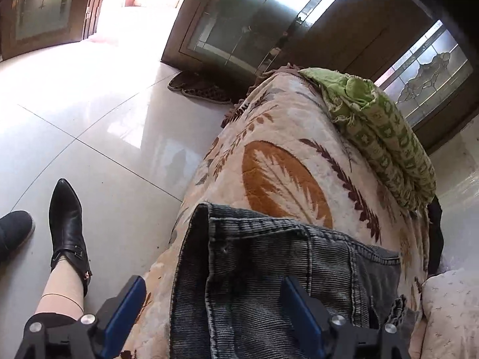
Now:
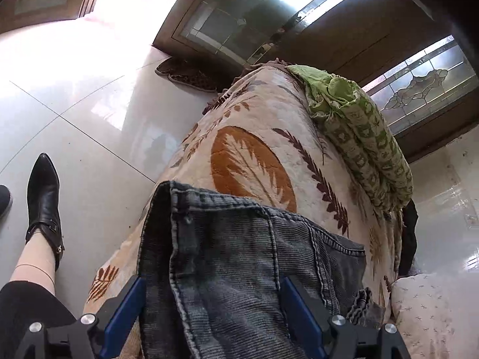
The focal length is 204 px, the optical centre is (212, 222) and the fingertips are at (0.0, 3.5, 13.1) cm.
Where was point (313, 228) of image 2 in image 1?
[352, 244]
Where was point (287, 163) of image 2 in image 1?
[318, 175]
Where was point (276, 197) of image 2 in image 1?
[312, 214]
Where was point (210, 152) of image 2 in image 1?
[240, 170]
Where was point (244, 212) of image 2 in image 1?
[283, 235]
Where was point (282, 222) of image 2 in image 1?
[321, 242]
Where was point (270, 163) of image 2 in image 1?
[303, 178]
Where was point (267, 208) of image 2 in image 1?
[307, 227]
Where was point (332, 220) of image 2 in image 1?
[366, 229]
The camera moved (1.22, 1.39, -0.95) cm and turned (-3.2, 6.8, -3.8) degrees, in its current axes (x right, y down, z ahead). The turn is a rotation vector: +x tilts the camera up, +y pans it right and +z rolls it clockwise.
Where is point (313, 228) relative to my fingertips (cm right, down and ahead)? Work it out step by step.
Same point in image 1: (352, 244)
Lens distortion: too large to triangulate
Estimated depth ~ 15.3 cm
Right of the camera ~ 8.3 cm
Down from the camera ~ 0.5 cm
Offset = (right, down, depth) - fingertips = (8.3, 0.5, 15.3) - (0.0, 3.5, 13.1) = (8.3, -3.0, 2.2) cm
Between the fingers? no
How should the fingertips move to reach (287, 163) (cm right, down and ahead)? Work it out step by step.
Same point in image 1: (318, 175)
Lens distortion: too large to triangulate
Estimated depth ~ 25.0 cm
Right of the camera ~ 10.0 cm
Down from the camera ~ -7.9 cm
Offset = (right, down, depth) - fingertips = (10.0, -7.9, 25.0) - (0.0, 3.5, 13.1) = (10.0, -11.4, 11.9) cm
Between the fingers? no
